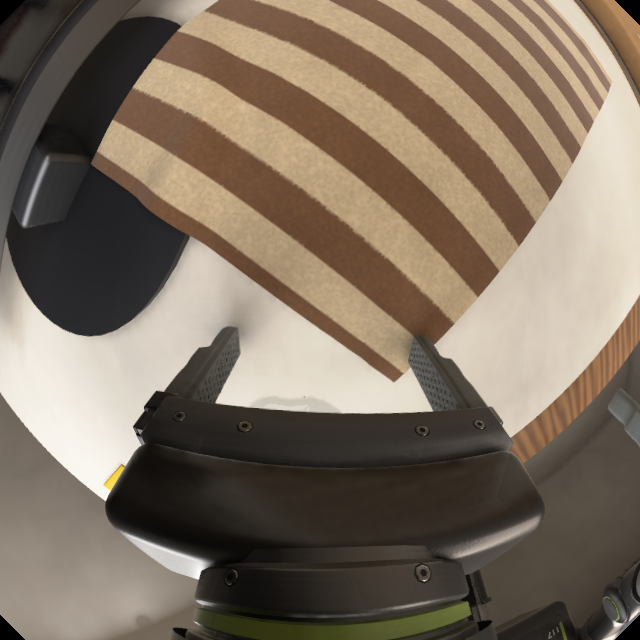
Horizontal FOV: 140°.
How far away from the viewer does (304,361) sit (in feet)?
0.58

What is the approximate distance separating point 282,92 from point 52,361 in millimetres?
346

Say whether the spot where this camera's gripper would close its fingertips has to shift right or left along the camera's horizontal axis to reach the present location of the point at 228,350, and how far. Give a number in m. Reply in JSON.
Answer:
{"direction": "left", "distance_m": 0.055}

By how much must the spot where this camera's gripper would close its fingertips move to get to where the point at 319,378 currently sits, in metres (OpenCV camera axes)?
(-0.004, 0.025, 0.018)

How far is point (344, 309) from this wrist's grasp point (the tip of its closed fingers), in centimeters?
2.5

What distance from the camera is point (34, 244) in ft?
0.42

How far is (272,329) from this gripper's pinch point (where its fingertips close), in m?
0.04

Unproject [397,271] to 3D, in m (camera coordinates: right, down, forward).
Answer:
(0.047, -0.029, 0.151)

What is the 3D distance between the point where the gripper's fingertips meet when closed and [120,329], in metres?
0.17

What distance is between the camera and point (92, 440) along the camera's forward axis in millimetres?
234

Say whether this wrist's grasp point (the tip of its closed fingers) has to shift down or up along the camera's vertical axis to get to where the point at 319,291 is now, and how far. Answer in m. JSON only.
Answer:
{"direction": "up", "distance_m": 0.033}

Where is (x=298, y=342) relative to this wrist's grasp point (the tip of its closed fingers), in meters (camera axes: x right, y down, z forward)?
(-0.018, -0.001, 0.007)

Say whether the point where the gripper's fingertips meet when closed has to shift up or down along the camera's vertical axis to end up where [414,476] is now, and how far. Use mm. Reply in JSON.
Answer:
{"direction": "down", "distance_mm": 21}

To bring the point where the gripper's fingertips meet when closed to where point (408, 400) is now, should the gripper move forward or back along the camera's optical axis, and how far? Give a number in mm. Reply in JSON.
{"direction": "forward", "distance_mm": 27}

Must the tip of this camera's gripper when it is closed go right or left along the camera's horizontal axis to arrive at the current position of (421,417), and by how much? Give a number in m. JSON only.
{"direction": "right", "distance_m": 0.027}

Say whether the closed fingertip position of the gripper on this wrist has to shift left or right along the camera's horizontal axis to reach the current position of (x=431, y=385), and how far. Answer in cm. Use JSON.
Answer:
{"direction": "right", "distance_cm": 5.5}

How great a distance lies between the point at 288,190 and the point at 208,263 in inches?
2.59

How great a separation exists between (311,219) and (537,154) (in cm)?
17.3

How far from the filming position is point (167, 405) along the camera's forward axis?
0.228ft

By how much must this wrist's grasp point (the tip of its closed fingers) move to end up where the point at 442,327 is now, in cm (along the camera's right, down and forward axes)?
(7.9, -1.1, 0.1)
